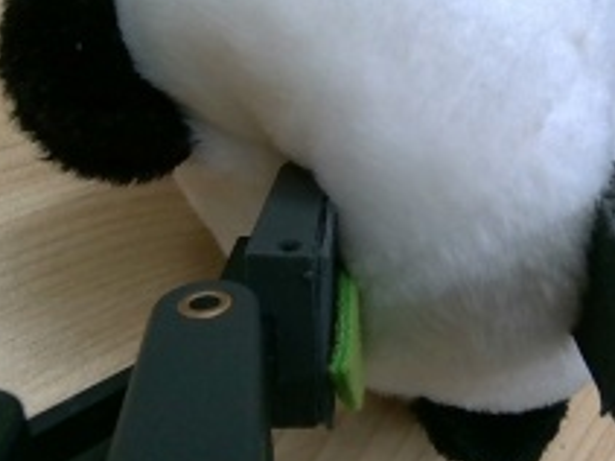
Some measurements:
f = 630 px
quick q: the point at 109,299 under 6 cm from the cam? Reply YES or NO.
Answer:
NO
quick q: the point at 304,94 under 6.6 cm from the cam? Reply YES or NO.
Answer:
NO
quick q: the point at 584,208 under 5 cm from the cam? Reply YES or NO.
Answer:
NO
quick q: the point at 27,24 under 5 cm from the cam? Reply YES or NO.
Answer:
NO
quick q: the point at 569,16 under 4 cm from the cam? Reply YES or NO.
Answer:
NO
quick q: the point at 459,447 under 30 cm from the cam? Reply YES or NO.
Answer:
YES
